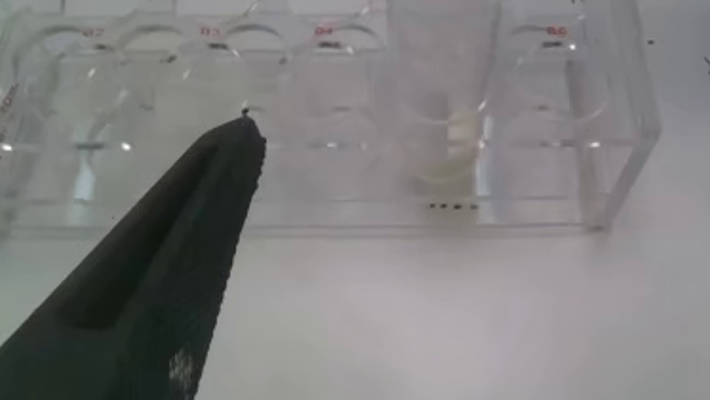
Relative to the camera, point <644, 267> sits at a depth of 220mm.
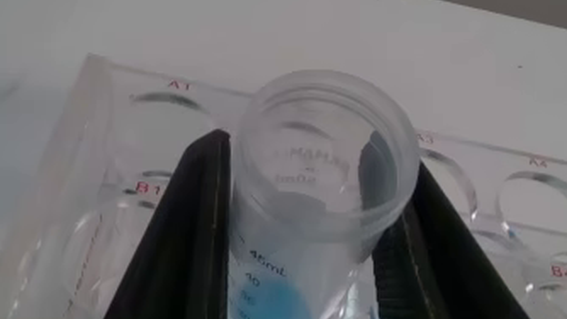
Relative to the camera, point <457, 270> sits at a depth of 90mm.
